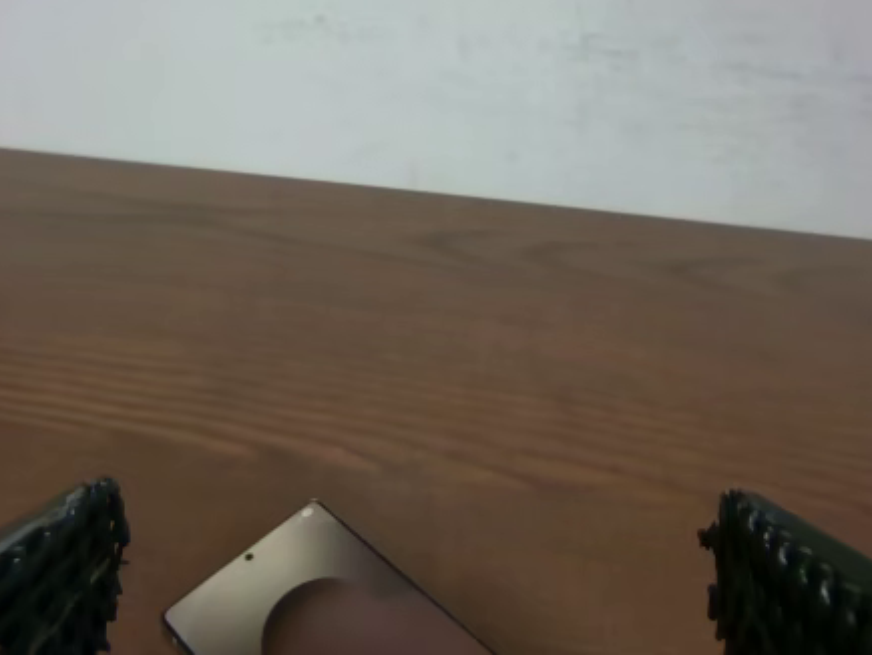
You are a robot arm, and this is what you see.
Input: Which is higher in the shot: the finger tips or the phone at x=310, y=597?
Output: The finger tips.
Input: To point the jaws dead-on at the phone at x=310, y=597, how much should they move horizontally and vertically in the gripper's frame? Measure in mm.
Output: Left: 46 mm and down: 141 mm.
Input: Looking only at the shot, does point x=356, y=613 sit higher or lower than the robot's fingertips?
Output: Lower.
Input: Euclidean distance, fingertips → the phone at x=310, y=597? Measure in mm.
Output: Approximately 180 mm.
